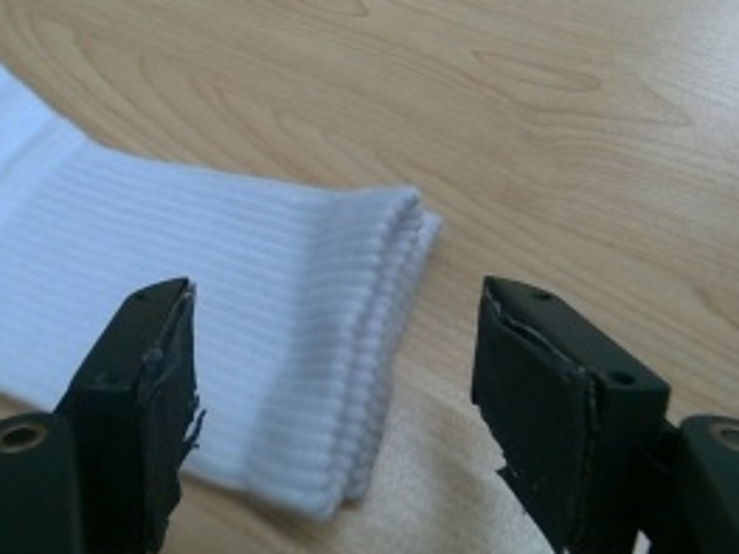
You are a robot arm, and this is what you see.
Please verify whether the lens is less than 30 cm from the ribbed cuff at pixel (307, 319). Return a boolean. true
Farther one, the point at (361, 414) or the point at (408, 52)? The point at (408, 52).
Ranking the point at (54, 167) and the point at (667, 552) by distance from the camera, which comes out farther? The point at (54, 167) is further.
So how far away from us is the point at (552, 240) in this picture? Maybe 16.0 cm.
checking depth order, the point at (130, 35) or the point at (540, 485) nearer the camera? The point at (540, 485), I think.
